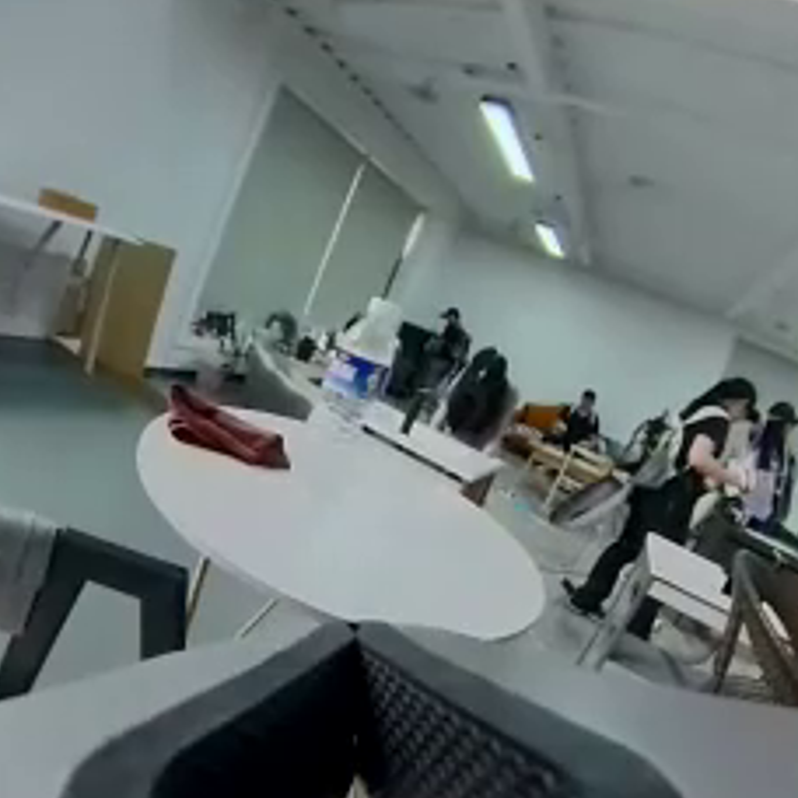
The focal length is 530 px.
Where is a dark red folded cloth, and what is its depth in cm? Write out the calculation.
Location: (222, 432)
Edge pixels: (167, 406), (289, 467)
Size in the image = √((289 − 167)² + (467 − 406)²) = 136 px
True size ≈ 15.4 cm
Depth = focal length × true size / size in the image = 530 × 15.4 / 136 = 60.0 cm
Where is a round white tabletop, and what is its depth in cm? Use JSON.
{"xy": [351, 512], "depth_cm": 55.4}
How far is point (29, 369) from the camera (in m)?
2.352
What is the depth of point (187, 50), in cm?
291.3
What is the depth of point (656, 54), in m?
2.133
